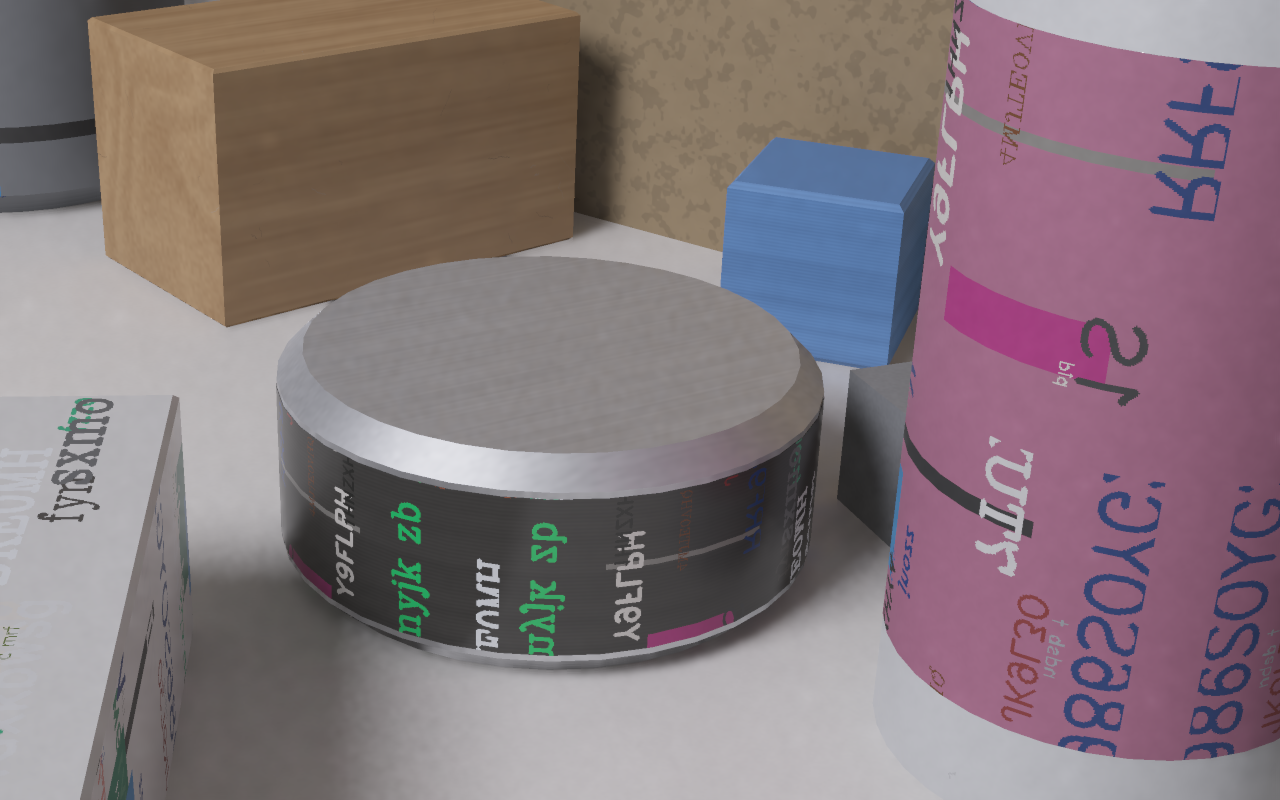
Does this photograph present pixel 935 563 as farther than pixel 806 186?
No

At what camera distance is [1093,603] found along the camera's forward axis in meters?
0.225

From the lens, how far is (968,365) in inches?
8.92

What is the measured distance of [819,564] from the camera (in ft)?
0.995

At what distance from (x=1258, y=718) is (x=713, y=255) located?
220 millimetres

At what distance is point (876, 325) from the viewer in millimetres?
370

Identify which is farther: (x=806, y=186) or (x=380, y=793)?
(x=806, y=186)

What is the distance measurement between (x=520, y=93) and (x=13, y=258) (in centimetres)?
11.6

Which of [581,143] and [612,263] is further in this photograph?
[581,143]

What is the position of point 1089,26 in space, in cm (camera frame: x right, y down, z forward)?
(4.8, -4.0, 20.1)

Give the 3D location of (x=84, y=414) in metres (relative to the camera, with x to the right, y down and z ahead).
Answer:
(-0.075, 0.002, 0.252)

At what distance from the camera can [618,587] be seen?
0.263 meters

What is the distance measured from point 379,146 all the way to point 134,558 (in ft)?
0.608

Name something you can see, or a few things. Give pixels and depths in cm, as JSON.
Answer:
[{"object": "can", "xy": [547, 459], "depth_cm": 25.6}, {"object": "cube", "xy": [831, 245], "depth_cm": 36.7}]

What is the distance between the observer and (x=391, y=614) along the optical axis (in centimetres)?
26.9

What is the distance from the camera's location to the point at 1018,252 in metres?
0.216

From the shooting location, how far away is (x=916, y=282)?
394 mm

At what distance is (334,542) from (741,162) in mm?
181
